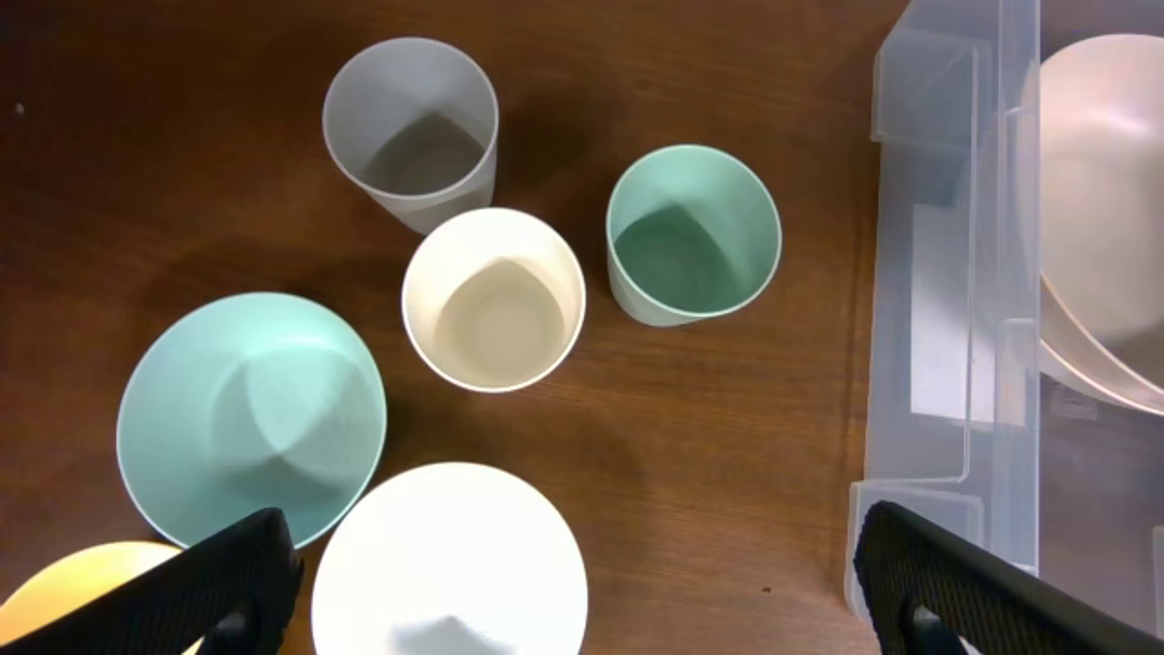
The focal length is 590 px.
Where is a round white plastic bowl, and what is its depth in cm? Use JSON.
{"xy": [448, 568], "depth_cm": 29.7}
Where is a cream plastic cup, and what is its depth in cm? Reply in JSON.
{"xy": [491, 297], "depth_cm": 32.5}
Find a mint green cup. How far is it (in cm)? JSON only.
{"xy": [693, 231], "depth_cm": 32.6}
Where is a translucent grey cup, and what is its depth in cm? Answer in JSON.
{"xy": [410, 133], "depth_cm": 31.5}
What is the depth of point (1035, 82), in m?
0.22
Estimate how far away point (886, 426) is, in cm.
32.1
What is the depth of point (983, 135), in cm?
23.3
